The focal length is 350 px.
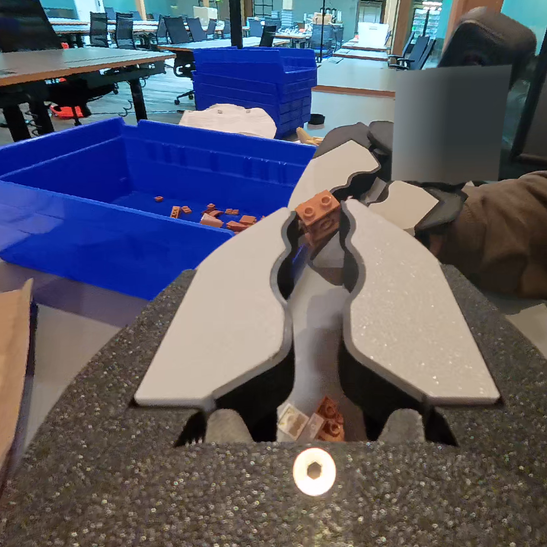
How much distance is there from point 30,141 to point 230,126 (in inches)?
16.75

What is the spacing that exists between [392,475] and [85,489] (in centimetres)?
4.5

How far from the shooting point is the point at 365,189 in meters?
0.194

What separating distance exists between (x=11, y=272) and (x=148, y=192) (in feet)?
0.632

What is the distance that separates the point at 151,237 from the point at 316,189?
155mm

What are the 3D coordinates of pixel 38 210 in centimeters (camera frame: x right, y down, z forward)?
(-18.5, -5.5, 30.5)

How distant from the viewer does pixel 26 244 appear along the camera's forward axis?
0.350m

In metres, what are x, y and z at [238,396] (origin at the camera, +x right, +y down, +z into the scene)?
(-0.006, 0.023, 0.071)

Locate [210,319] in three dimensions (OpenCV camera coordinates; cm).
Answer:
(-1.3, 1.0, 8.3)

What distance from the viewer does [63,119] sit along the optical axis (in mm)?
3576

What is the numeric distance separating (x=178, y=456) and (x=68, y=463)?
1.9cm

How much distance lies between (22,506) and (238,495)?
0.032m

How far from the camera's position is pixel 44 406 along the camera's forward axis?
26.2 cm

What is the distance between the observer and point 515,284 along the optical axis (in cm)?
31.1

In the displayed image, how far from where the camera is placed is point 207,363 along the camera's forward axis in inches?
2.91

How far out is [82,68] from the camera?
6.616 ft

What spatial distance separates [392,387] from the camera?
0.066 metres

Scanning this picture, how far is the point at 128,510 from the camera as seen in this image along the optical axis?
0.174ft
